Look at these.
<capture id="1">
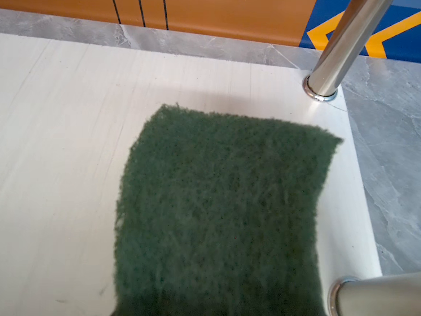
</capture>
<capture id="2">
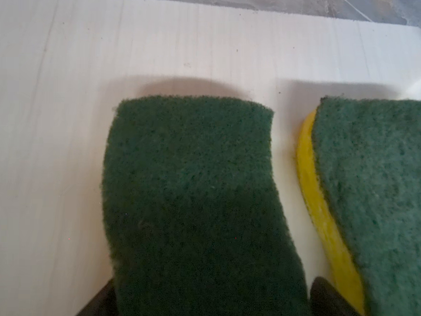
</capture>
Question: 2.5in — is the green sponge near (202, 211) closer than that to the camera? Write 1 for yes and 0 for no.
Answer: 0

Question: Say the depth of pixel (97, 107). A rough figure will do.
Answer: 5in

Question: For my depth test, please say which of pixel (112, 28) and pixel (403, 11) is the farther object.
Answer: Pixel (403, 11)

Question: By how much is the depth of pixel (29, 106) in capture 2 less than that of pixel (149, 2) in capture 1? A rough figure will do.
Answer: 9in

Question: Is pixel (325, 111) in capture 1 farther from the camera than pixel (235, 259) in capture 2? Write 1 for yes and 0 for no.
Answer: 1

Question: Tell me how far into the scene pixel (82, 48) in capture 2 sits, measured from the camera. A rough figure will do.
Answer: 5in

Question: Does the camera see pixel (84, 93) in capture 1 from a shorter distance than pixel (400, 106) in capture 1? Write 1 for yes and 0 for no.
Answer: 1

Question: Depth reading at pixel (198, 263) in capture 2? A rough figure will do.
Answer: 3in

